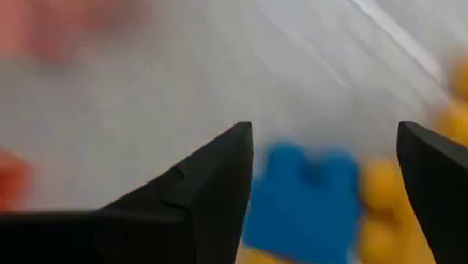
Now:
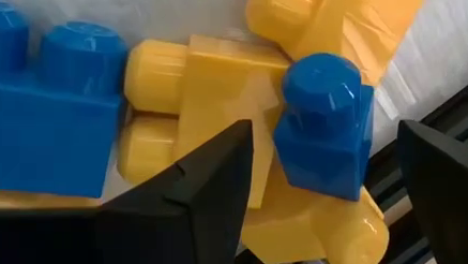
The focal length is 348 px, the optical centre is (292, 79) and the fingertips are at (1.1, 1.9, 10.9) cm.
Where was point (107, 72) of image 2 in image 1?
[347, 179]
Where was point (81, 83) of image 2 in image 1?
[333, 187]
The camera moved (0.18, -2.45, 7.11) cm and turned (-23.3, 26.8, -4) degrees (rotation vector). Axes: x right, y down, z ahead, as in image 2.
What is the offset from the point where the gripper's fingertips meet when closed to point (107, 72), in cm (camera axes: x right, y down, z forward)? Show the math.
Match in image 1: (347, 179)
Lens distortion: small
With the camera's turn undone = (347, 179) rotated by (23.3, -26.8, 4) degrees = (177, 31)
Parallax in x = 177 − 107 = 70 px
Pixels from centre = 177 − 292 = -115 px
Depth = (focal length × move right − pixels from centre × move ahead) ÷ parallax = (348 × 0.18 − (-115) × 7.11) ÷ 70 = (62.64 − (-817.65)) ÷ 70 = 880.29 ÷ 70 = 12.6 cm
Right of the camera = (x − centre x) × depth ÷ focal length = (107 − 292) × 12.6 ÷ 348 = -6.7 cm
Down from the camera = (y − centre y) × depth ÷ focal length = (72 − 79) × 12.6 ÷ 348 = -0.3 cm
Offset = (right, down, depth) − fingertips = (-6.7, -0.3, 12.6) − (1.1, 1.9, 10.9) = (-7.8, -2.2, 1.7) cm
Between the fingers? no
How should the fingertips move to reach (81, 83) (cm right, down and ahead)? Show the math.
Match in image 1: (333, 187)
Lens distortion: small
With the camera's turn undone = (333, 187) rotated by (23.3, -26.8, 4) degrees = (161, 38)
Parallax in x = 161 − 81 = 80 px
Pixels from centre = 161 − 292 = -131 px
Depth = (focal length × move right − pixels from centre × move ahead) ÷ parallax = (348 × 0.18 − (-131) × 7.11) ÷ 80 = (62.64 − (-931.41)) ÷ 80 = 994.05 ÷ 80 = 12.4 cm
Right of the camera = (x − centre x) × depth ÷ focal length = (81 − 292) × 12.4 ÷ 348 = -7.5 cm
Down from the camera = (y − centre y) × depth ÷ focal length = (83 − 79) × 12.4 ÷ 348 = 0.1 cm
Offset = (right, down, depth) − fingertips = (-7.5, 0.1, 12.4) − (1.1, 1.9, 10.9) = (-8.6, -1.8, 1.5) cm
Between the fingers? no
